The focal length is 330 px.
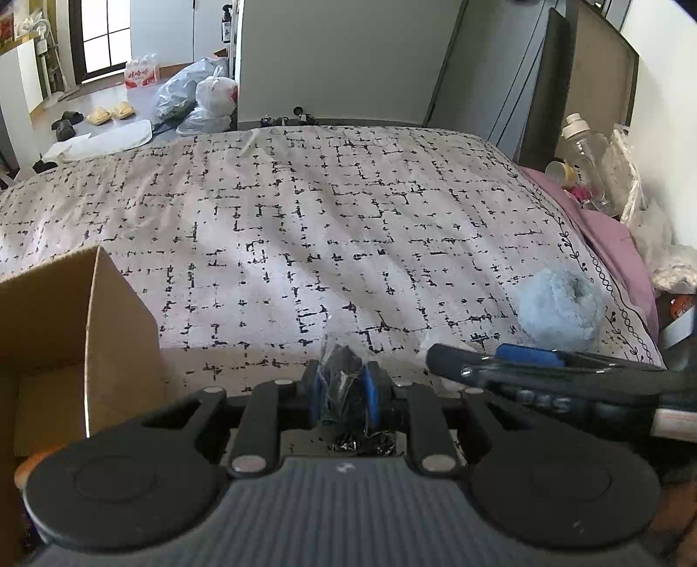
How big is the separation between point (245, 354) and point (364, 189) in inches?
9.71

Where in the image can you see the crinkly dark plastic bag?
(342, 384)

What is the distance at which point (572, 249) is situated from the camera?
1.184 ft

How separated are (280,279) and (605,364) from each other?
0.25 metres

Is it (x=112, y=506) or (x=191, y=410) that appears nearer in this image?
(x=112, y=506)

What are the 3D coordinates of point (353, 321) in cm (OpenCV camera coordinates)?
(0.6, 2.3, 25.5)

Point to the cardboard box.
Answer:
(65, 331)

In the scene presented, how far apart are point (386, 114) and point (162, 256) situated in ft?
4.84

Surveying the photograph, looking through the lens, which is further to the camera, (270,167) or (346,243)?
(270,167)

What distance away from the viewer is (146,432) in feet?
0.20

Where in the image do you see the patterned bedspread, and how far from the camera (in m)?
[304,227], 0.319 m

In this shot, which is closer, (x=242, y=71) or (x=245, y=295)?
(x=245, y=295)

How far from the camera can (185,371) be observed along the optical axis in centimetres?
20.7

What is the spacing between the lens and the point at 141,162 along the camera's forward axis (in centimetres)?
34.5

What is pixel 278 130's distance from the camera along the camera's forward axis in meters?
0.43

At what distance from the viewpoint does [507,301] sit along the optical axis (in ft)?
1.01

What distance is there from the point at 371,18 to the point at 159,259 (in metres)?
1.35

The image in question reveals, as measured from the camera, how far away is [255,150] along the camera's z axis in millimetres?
391

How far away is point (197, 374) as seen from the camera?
0.21m

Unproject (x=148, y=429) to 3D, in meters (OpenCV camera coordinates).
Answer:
(-0.047, 0.033, 0.063)
